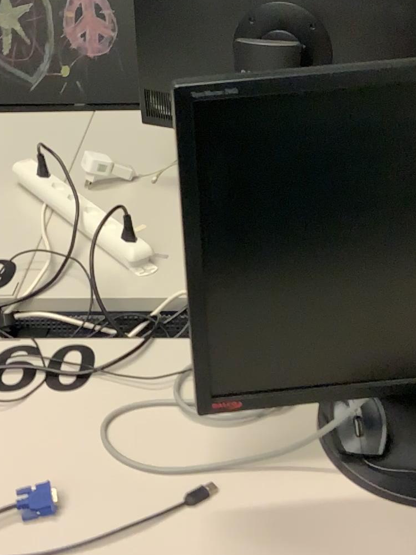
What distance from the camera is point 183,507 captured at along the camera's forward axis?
99 cm

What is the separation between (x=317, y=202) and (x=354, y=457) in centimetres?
33

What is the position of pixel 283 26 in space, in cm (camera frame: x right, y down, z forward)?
(12, -40, 137)

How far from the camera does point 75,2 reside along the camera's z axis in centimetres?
383

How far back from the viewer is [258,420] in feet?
3.63

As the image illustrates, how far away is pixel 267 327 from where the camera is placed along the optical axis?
917mm

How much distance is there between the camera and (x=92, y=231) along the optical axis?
152cm

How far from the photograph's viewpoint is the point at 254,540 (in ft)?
3.13

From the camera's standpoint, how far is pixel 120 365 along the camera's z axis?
1217mm

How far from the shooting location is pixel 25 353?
1.25 m

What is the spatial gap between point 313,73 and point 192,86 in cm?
11

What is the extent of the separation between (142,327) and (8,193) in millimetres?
520

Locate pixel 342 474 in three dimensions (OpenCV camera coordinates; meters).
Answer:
(0.15, 0.22, 1.02)

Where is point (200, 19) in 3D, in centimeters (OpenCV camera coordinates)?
(-1, -43, 143)

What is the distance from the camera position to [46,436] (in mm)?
1096
